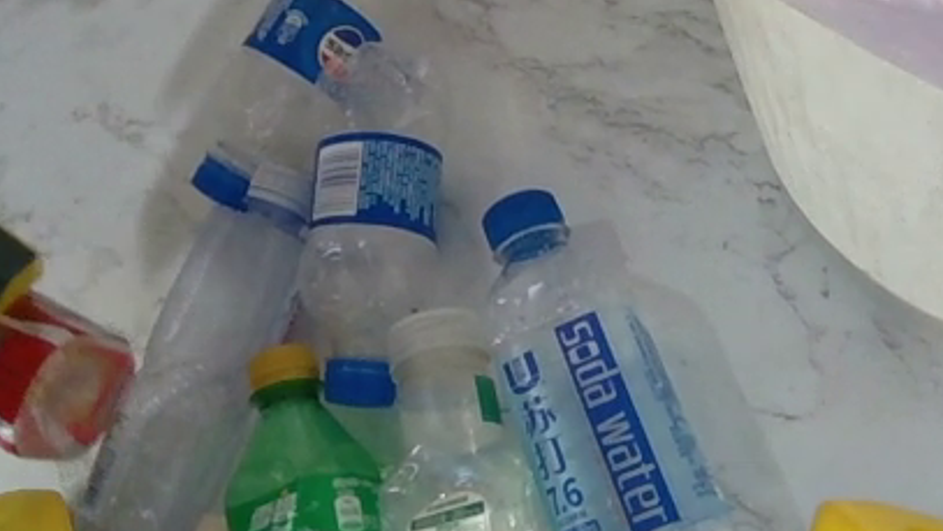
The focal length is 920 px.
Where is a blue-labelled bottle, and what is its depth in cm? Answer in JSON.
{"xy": [638, 511], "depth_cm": 29.2}
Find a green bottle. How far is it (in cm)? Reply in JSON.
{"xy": [304, 488], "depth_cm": 33.8}
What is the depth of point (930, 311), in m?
0.306
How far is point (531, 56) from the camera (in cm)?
44.3
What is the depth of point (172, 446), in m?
0.382
